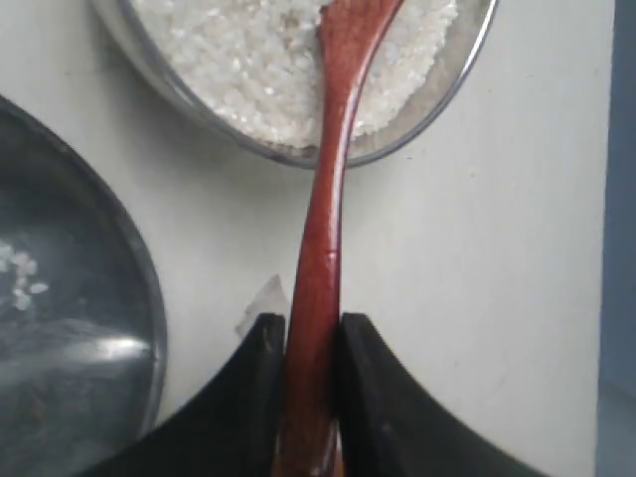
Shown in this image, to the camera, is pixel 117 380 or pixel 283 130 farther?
pixel 117 380

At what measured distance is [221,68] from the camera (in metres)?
0.12

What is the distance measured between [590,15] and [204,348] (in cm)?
34.0

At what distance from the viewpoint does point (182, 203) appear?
185 mm

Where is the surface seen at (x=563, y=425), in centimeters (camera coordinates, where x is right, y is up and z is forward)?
(26.6, -22.4, 53.3)

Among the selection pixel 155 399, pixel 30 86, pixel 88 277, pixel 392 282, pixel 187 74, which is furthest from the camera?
pixel 392 282

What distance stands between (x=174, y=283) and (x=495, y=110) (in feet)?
0.72

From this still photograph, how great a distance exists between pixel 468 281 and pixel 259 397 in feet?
0.91

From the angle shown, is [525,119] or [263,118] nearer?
[263,118]

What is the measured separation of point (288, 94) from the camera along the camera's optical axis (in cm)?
13.3

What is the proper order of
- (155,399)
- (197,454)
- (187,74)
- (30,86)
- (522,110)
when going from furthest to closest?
(522,110) → (155,399) → (30,86) → (187,74) → (197,454)

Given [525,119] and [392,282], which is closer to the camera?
[392,282]

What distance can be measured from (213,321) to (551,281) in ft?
1.06

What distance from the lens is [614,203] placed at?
1.701ft

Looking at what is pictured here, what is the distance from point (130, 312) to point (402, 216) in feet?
0.50

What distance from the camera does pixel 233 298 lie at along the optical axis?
0.21 m

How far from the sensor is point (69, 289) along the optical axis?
163 millimetres

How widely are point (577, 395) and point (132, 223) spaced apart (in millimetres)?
544

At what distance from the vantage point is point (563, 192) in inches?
15.49

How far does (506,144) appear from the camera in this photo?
320 millimetres

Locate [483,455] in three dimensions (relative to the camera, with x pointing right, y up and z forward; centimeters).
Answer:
(2.2, -3.1, 6.4)

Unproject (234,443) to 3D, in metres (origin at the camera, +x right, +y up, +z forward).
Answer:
(-0.011, -0.030, 0.066)

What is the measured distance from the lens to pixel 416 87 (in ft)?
0.52
